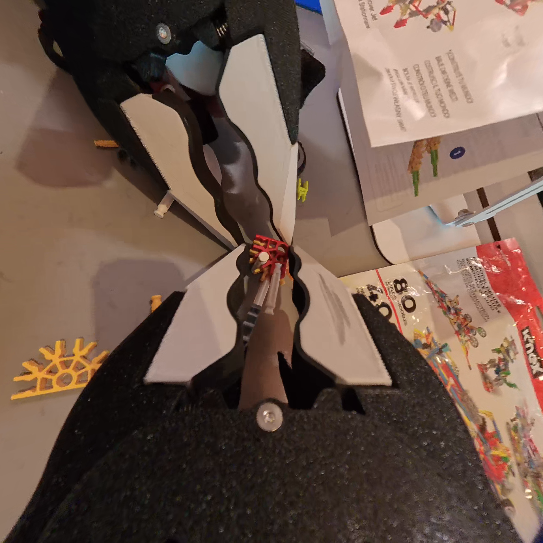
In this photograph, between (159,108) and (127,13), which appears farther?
(159,108)

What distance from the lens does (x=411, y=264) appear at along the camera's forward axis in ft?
0.733

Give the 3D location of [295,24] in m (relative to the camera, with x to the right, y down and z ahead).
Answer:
(0.009, -0.092, 0.085)

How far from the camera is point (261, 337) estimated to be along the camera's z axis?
15.8cm

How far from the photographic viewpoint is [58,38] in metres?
0.090

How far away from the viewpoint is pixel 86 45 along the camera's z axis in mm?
89

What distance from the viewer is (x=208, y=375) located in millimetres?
65

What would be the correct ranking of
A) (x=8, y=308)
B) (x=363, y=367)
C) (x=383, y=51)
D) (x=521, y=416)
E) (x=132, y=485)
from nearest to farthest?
(x=132, y=485)
(x=363, y=367)
(x=383, y=51)
(x=8, y=308)
(x=521, y=416)

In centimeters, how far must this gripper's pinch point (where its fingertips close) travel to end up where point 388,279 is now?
11.9

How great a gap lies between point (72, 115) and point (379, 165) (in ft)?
0.689

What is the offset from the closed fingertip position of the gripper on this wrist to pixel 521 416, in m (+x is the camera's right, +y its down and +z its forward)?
(0.239, 0.153, 0.065)

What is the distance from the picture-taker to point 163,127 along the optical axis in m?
0.108

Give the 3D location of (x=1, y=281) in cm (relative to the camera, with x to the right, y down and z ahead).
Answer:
(-13.8, 0.5, 11.7)

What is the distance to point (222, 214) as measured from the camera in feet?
0.462

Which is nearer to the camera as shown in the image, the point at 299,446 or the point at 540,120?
the point at 299,446

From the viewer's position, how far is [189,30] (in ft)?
0.292

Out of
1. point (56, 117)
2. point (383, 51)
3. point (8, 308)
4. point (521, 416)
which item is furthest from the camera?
point (521, 416)

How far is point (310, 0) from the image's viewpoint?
27.3 centimetres

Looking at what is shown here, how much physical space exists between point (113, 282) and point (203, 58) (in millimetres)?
127

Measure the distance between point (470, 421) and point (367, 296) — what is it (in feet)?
0.465

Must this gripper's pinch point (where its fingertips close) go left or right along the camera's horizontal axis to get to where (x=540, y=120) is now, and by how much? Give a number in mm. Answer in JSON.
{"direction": "right", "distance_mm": 130}

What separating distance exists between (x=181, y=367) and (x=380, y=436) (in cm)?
5.3

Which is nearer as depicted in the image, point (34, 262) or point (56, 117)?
point (34, 262)

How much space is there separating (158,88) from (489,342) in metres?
0.337

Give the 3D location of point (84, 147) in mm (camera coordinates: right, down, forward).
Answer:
(-121, -80, 148)

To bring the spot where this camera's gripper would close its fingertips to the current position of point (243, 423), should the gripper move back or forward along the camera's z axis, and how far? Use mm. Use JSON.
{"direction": "back", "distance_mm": 102}

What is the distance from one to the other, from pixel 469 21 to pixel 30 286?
0.753 ft
